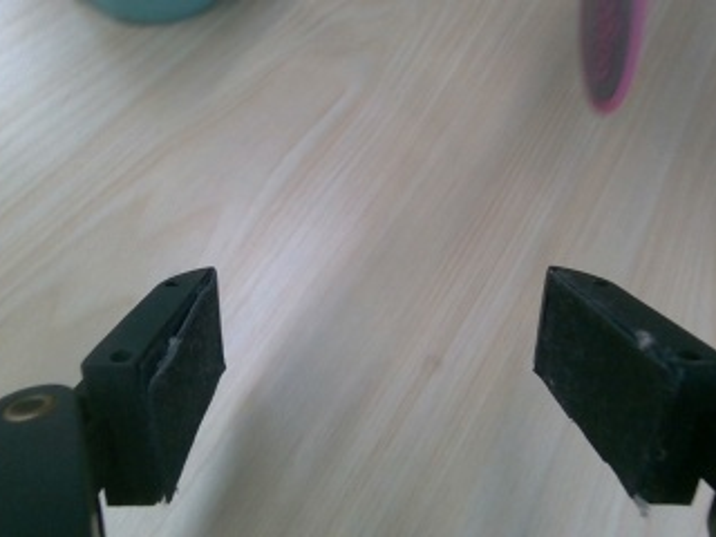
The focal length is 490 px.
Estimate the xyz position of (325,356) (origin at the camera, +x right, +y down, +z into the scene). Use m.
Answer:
(-0.010, 0.027, 0.147)

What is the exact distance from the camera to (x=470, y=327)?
0.518 ft

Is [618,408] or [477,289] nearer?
[618,408]

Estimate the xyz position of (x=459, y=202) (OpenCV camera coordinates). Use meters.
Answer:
(0.036, -0.024, 0.177)

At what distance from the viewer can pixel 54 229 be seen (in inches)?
5.89

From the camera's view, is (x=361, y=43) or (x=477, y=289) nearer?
(x=477, y=289)

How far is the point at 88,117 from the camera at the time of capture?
16.9 cm

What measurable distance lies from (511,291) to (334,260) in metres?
0.060

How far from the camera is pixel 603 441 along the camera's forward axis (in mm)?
83

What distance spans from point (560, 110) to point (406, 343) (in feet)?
0.406

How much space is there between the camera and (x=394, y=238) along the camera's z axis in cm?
16.7

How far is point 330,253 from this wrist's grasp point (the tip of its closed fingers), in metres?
0.051

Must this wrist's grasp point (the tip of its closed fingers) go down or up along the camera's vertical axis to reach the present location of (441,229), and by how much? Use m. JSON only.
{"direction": "up", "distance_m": 0.020}

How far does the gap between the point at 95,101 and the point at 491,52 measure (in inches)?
6.42

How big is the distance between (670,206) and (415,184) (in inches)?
3.95

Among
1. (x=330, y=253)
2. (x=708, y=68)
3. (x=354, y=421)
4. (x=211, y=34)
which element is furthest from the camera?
(x=708, y=68)

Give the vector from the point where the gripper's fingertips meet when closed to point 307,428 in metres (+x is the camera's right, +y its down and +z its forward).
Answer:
(-0.019, 0.039, 0.025)

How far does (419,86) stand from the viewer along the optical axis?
0.650 feet

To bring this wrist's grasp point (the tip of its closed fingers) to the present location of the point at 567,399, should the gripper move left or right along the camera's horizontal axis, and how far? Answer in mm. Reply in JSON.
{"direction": "right", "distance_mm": 35}

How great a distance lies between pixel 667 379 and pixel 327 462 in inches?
3.62

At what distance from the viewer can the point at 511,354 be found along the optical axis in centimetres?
15.6

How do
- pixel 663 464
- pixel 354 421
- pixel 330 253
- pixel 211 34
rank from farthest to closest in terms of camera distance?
pixel 211 34
pixel 330 253
pixel 354 421
pixel 663 464

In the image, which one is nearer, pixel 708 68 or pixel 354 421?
pixel 354 421

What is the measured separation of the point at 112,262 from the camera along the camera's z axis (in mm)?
148

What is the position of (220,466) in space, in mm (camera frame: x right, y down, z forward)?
(-38, 54, 130)

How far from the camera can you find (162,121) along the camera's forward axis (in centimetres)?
17.2
